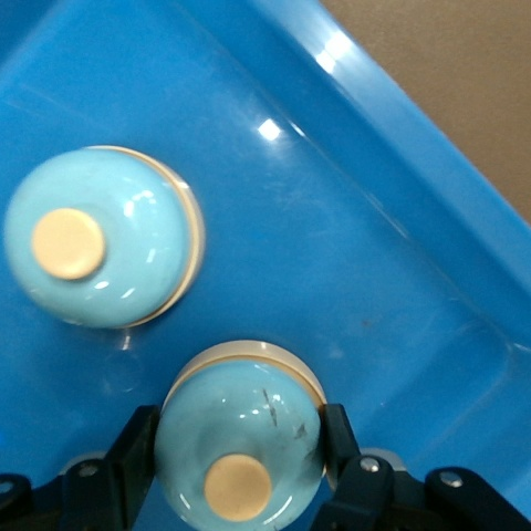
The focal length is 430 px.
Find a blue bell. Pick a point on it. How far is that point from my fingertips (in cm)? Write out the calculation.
Where the fingertips would meet: at (239, 423), depth: about 16.4 cm
Blue bell: at (239, 443), depth: about 12.7 cm
Ahead = object depth - fingertip depth = 12.7 - 16.4 = -3.7 cm
Right of the fingertips: about 0.2 cm
Down from the fingertips: about -0.8 cm
Total distance = sqrt(ahead^2 + right^2 + down^2) = sqrt((-3.7)^2 + 0.2^2 + (-0.8)^2) = 3.8 cm
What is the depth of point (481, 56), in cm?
15.6
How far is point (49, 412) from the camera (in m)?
0.170
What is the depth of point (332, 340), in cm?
16.6
